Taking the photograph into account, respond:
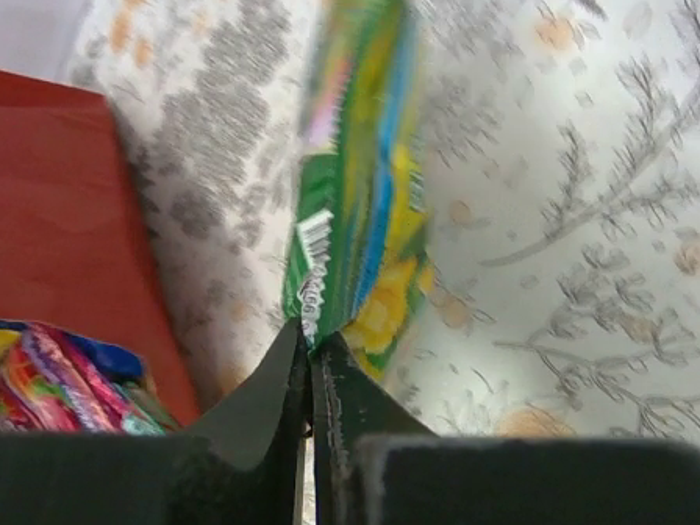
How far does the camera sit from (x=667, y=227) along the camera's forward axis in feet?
0.692

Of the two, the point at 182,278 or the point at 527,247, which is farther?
the point at 182,278

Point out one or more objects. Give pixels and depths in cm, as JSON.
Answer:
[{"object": "packet", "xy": [363, 172], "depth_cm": 13.8}]

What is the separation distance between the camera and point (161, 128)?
16.03 inches

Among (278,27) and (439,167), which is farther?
(278,27)

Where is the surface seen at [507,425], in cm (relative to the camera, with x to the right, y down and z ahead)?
(6.2, 6.5, 24.8)

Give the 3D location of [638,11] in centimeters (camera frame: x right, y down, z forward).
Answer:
(10.0, -8.8, 21.7)

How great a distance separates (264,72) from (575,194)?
0.189 meters

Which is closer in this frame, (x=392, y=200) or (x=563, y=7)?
(x=392, y=200)

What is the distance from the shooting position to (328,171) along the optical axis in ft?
0.440

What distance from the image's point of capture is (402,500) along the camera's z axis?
33 mm

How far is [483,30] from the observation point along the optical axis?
0.834ft

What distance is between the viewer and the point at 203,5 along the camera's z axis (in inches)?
14.85

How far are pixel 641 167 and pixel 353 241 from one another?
131 millimetres

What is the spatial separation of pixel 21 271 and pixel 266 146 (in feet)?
0.466

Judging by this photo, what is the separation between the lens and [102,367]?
15.13 inches

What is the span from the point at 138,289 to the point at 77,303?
41 mm

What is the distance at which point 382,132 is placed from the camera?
14.2 centimetres
